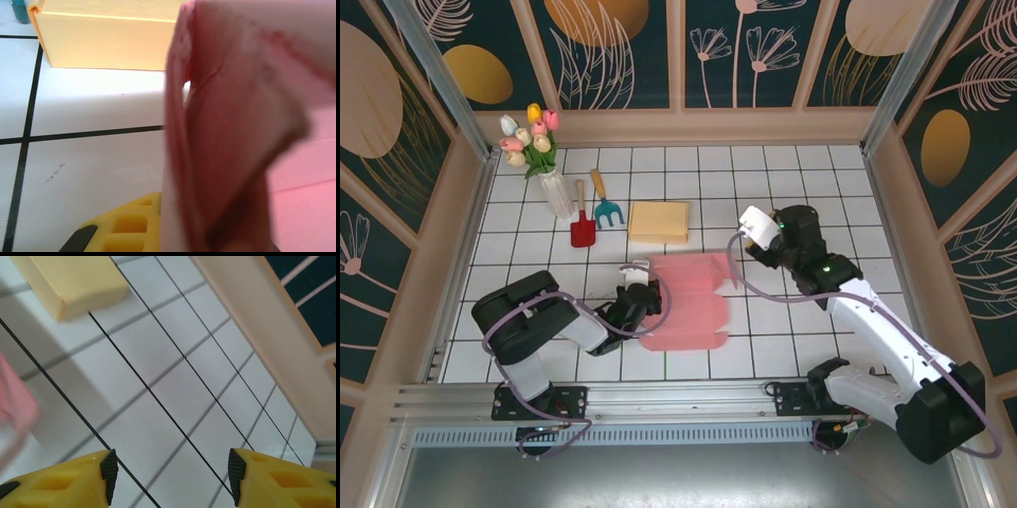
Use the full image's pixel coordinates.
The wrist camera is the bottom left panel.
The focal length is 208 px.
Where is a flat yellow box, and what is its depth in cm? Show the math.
Position in the image: (68, 282)
Endpoints: (31, 288), (128, 288)
Apparent size = 128 − 31 = 97 px
Real size ≈ 12.5 cm
Distance from the camera = focal length × real size ÷ apparent size = 208 × 12.5 ÷ 97 = 26.8 cm
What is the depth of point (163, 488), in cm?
28.4
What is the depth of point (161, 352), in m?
0.350
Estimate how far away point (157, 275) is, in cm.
39.8
